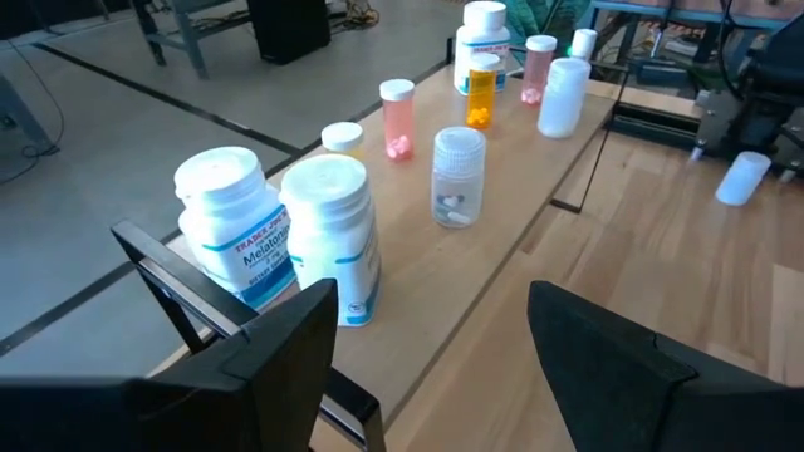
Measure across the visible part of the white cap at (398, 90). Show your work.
Actual size ≈ 2.5 cm
Opposite edges: (380, 90), (412, 90)
Size in the image = 412 − 380 = 32 px
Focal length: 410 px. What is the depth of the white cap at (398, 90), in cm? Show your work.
Depth = focal length × actual size ÷ size in the image = 410 × 2.5 ÷ 32 = 32.0 cm
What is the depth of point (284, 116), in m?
2.598
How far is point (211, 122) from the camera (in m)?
2.572
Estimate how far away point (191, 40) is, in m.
2.981
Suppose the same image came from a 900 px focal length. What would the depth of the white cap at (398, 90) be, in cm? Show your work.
Depth = focal length × actual size ÷ size in the image = 900 × 2.5 ÷ 32 = 70.3 cm
